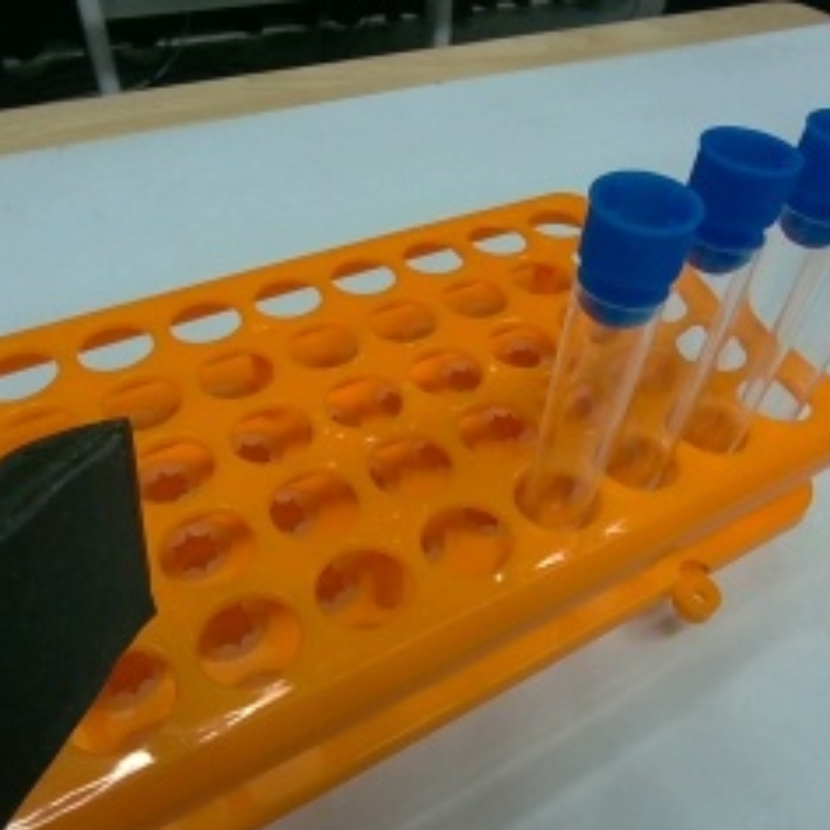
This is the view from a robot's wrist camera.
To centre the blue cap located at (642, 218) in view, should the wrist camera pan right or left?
Right
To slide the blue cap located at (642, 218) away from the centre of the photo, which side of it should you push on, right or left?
Left
